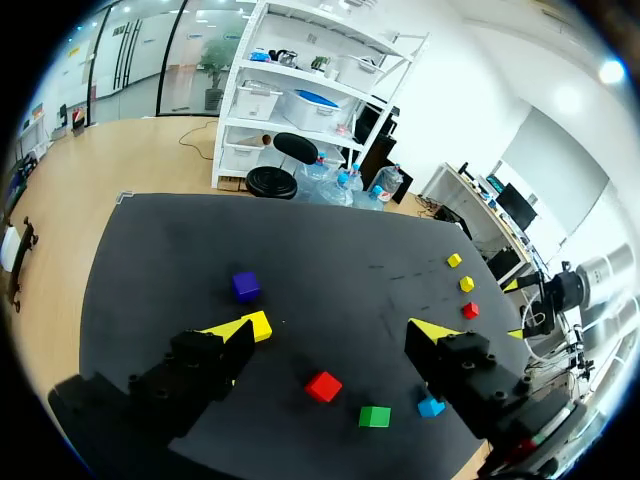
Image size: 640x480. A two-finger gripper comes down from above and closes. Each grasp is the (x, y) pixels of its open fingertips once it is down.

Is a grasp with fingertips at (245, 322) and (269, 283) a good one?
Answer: No

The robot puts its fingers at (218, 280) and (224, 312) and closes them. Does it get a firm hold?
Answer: No

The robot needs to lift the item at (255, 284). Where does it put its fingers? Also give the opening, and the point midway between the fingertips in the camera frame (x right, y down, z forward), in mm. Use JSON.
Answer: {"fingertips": [[226, 295], [261, 286]], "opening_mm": 54, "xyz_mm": [-119, 65, 273]}

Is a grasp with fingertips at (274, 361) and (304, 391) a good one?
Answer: No

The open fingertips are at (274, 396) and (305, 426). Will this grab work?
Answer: No

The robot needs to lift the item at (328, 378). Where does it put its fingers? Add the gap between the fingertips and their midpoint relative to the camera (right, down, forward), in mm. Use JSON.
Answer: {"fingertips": [[304, 374], [334, 399]], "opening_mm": 54, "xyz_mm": [-13, 182, 223]}

